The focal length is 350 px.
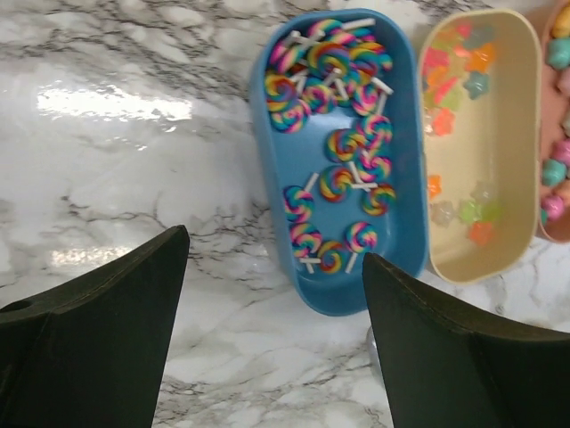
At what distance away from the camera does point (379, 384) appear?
1.053ft

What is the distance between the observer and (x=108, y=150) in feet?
0.71

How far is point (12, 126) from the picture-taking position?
0.652 feet

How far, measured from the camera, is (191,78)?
22.0 centimetres

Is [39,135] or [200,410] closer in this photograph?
[39,135]

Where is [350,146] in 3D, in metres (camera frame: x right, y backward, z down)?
(0.044, -0.246, -0.050)

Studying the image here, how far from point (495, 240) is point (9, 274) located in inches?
14.33

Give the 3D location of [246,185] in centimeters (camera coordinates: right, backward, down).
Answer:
(-2.9, -24.5, -2.3)

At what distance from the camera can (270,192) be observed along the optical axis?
0.23 m

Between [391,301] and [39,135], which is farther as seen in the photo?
[39,135]

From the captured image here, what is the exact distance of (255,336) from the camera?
273mm

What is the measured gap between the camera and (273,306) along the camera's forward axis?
0.27 meters

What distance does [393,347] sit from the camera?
0.11 m

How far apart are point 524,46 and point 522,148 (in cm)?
7.3

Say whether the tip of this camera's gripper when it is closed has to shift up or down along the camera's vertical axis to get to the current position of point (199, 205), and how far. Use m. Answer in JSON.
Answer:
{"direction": "up", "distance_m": 0.028}

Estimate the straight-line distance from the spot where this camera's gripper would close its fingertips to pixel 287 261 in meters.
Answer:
0.09

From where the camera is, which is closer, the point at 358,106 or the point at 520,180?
the point at 358,106

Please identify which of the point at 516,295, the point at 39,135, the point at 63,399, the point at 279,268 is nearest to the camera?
the point at 63,399

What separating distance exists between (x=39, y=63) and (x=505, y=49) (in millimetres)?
311

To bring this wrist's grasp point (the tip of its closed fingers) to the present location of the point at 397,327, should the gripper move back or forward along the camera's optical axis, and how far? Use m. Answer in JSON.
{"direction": "back", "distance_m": 0.044}

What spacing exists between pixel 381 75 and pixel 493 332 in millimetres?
205

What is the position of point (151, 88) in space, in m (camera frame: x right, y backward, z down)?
(-0.084, -0.215, -0.080)

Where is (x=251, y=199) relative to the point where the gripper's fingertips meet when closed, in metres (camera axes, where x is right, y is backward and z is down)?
(-0.019, -0.099, -0.032)

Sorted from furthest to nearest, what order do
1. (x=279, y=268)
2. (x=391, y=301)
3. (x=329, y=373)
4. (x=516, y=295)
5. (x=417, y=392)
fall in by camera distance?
(x=516, y=295) > (x=329, y=373) > (x=279, y=268) > (x=391, y=301) > (x=417, y=392)

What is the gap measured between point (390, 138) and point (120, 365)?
225 mm

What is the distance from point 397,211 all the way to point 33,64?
0.26 meters

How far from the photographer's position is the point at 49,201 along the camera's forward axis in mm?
212
